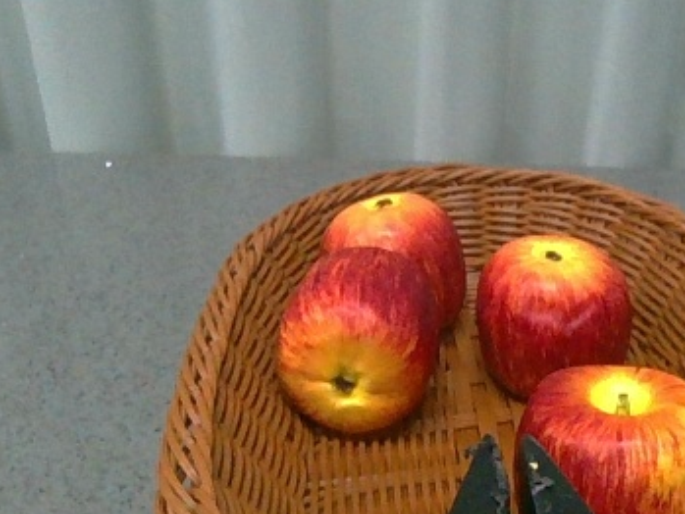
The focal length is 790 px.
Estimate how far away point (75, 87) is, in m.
0.647
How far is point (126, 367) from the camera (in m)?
0.388
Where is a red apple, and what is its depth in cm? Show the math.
Position in the image: (550, 301)
Edge pixels: (478, 333), (624, 280)
Apparent size = sqrt((624 - 478)^2 + (333 - 280)^2) = 155 px
Actual size: about 6.6 cm
Distance from the camera = focal length * actual size / apparent size = 790 * 6.6 / 155 = 33.6 cm
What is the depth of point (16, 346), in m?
0.405
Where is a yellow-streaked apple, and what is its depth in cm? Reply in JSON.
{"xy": [632, 438], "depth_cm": 22.6}
